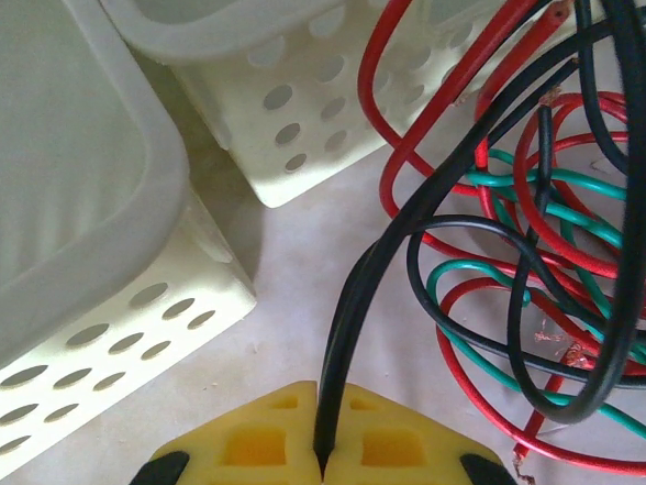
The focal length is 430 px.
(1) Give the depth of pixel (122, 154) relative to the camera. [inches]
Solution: 6.6 in
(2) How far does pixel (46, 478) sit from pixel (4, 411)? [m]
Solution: 0.055 m
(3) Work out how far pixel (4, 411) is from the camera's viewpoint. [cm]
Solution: 9.0 cm
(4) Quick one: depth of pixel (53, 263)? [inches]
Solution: 2.4 in
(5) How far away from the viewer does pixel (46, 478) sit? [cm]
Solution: 12.8 cm
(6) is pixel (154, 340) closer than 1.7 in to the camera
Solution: No
